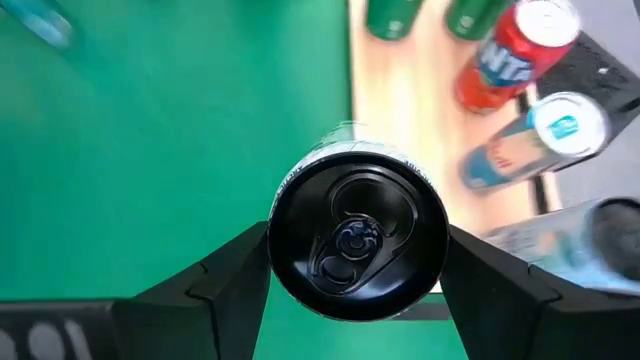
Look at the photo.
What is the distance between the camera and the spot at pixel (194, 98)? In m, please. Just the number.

0.436

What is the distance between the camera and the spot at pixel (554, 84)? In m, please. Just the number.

0.762

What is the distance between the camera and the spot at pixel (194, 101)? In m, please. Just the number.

0.435

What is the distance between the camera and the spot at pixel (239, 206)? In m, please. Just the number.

0.399

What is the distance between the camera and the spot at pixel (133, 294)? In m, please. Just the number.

0.367

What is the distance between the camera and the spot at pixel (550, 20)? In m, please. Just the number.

0.274

